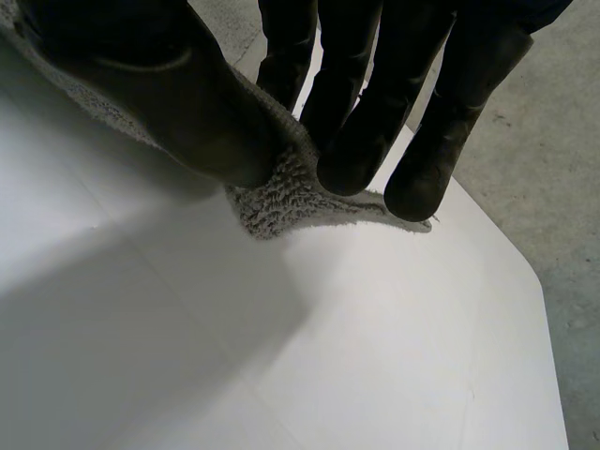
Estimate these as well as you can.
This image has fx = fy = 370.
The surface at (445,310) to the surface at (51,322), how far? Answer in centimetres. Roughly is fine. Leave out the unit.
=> 29
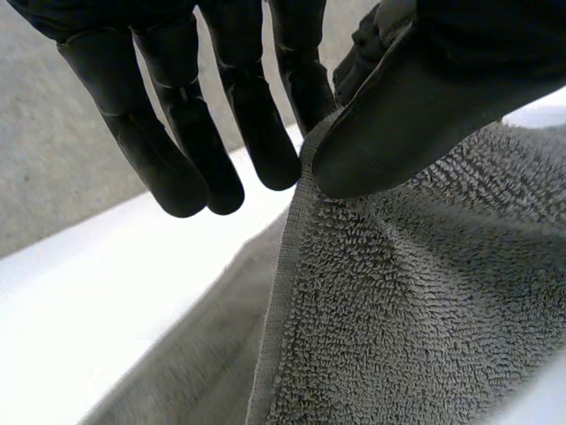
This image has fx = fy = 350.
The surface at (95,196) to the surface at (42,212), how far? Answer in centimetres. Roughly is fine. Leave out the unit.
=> 8
